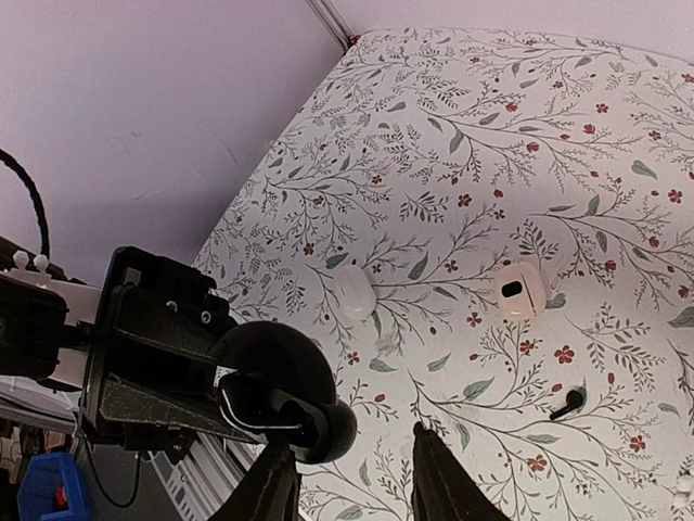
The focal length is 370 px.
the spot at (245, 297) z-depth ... 50.8 centimetres.
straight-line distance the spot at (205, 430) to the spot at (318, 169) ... 46.9 centimetres.
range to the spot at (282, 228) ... 52.9 centimetres.
